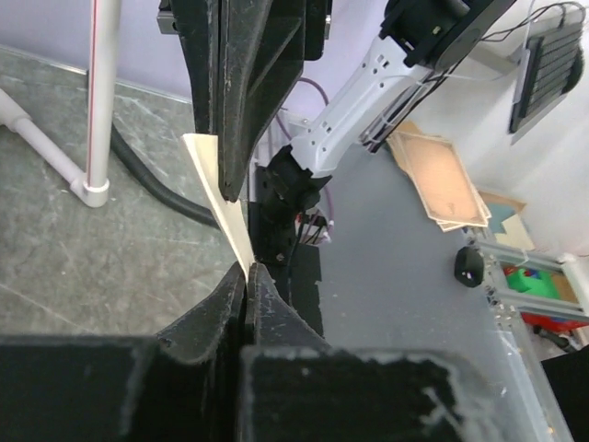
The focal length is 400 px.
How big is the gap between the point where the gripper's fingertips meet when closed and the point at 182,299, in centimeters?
42.4

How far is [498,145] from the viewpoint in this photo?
1.323 metres

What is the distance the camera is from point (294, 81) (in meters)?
0.175

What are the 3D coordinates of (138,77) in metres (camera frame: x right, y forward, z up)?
(-0.308, 0.762, 0.282)

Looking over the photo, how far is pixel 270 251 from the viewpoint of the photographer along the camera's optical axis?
64.0 centimetres

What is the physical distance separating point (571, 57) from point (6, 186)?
1.035m

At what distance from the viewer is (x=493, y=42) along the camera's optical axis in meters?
0.804

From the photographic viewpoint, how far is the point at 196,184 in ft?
2.166

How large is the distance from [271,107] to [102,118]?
340mm

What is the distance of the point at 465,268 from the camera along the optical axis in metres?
0.812

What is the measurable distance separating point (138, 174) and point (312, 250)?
1.016 ft

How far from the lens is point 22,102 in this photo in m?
0.597

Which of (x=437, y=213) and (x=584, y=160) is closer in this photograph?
(x=437, y=213)

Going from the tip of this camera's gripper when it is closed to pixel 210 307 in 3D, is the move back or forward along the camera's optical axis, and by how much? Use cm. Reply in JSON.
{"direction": "back", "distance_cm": 5.1}

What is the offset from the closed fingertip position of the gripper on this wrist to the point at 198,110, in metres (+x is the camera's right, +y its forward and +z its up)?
(-0.017, -0.012, 0.057)

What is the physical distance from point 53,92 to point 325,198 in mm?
510

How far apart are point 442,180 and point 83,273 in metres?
0.809

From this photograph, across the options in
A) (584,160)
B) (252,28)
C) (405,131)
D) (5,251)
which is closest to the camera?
(252,28)

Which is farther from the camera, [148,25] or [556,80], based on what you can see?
[556,80]

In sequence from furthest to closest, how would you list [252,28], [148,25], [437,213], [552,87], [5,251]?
1. [437,213]
2. [552,87]
3. [148,25]
4. [5,251]
5. [252,28]

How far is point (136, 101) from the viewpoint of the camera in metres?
0.704

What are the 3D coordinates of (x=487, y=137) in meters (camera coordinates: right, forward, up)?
(0.597, 1.275, 0.259)

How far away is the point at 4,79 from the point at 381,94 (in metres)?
0.588

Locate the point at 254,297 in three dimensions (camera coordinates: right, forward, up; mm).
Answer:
(-11, 104, -20)

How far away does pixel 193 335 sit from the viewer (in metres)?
0.079

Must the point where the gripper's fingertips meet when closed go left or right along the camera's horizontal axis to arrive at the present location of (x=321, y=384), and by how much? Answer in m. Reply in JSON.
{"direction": "right", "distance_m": 0.019}

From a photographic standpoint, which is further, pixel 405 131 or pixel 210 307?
pixel 405 131
